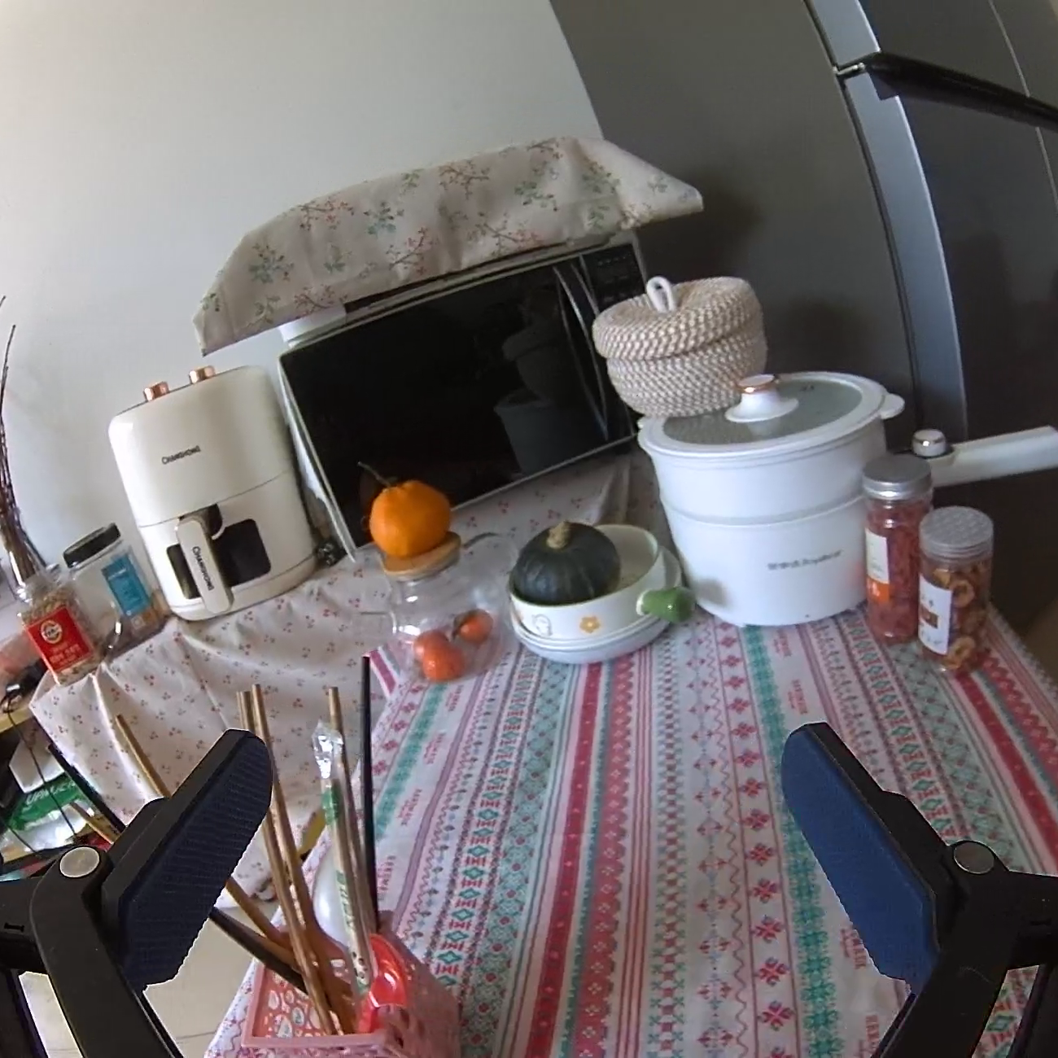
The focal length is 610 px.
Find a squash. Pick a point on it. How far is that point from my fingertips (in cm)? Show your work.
Where the fingertips would meet: pixel (535, 713), depth ~ 12.9 cm
Squash: pixel (566, 563), depth ~ 55.1 cm
Ahead = object depth - fingertip depth = 55.1 - 12.9 = 42.2 cm
Right of the fingertips ~ 3.1 cm
Down from the fingertips ~ -2.2 cm
Straight-line distance = sqrt(ahead**2 + right**2 + down**2) = sqrt(42.2**2 + 3.1**2 + (-2.2)**2) = 42.4 cm
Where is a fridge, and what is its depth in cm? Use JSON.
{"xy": [900, 167], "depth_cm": 44.6}
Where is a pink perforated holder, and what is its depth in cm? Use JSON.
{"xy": [281, 1026], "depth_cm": 27.1}
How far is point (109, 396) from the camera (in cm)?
80.3
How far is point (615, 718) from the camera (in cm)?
48.8
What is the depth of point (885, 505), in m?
0.40
